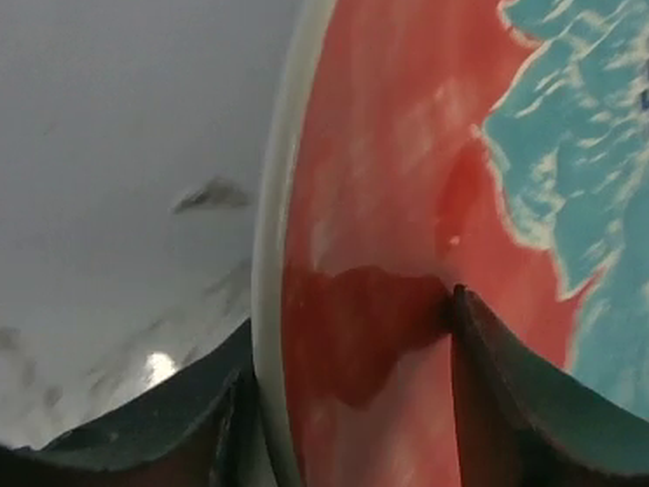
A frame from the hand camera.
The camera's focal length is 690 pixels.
From where the camera stands, is the point at column 581, row 290 or the point at column 173, row 14 closer?
[A] the point at column 173, row 14
[B] the point at column 581, row 290
[A]
Can you tell how far the point at column 252, row 208 is from the camera?
[A] 9in
[B] 13in
[C] 6in
[C]
From where this photo was taken, how far away is the point at column 473, row 173?
[A] 3in
[B] 6in
[B]
Okay, the point at column 648, row 388 versus the point at column 496, row 376: which one's closer to the camera?
[A] the point at column 496, row 376
[B] the point at column 648, row 388
[A]
Estimate how far from the lens the point at column 608, row 68 is.
[A] 11in
[B] 6in
[B]
How far is the point at column 648, row 388 to the point at column 496, row 376?
[A] 6in
[B] 3in
[A]
